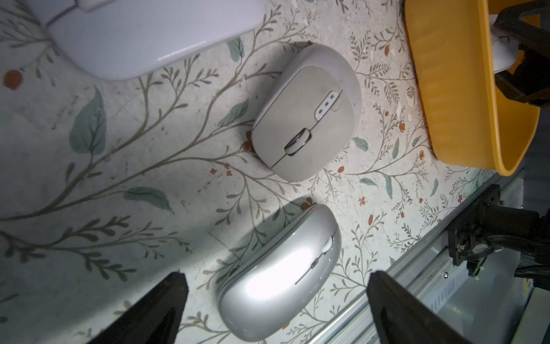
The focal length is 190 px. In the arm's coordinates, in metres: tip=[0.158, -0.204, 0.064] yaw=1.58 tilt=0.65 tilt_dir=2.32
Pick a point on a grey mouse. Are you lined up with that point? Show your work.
Grey mouse: pixel (272, 287)
Spot straight below the gripper: (240, 242)
Gap right in the picture ≈ 0.015 m
Gap up in the picture ≈ -0.025 m
Picture right, in the arm's axes = (cos(yaw), sin(yaw)) = (cos(1.58), sin(1.58)) = (-0.009, 1.000)
Picture up, in the arm's axes = (-sin(yaw), cos(yaw)) = (-1.000, -0.009)
Move = gap right * picture right + gap up * picture up = 0.015 * (-0.009, 1.000) + (-0.025) * (-1.000, -0.009) = (0.025, 0.015) m
Target = tip + move = (0.158, -0.204) + (0.025, 0.015) = (0.183, -0.189) m
Distance to move = sqrt(0.025^2 + 0.015^2) = 0.029 m
Lined up (within 0.02 m)? 0.029 >= 0.02, so no
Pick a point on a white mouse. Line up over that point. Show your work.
White mouse: pixel (306, 123)
Spot straight below the gripper: (240, 242)
Gap right in the picture ≈ 0.032 m
Gap up in the picture ≈ 0.077 m
Picture right, in the arm's axes = (cos(yaw), sin(yaw)) = (cos(1.58), sin(1.58)) = (-0.009, 1.000)
Picture up, in the arm's axes = (-sin(yaw), cos(yaw)) = (-1.000, -0.009)
Move = gap right * picture right + gap up * picture up = 0.032 * (-0.009, 1.000) + 0.077 * (-1.000, -0.009) = (-0.077, 0.031) m
Target = tip + move = (0.158, -0.204) + (-0.077, 0.031) = (0.081, -0.173) m
Distance to move = sqrt((-0.077)^2 + 0.031^2) = 0.083 m
Lined up already (within 0.02 m)? 0.083 >= 0.02, so no
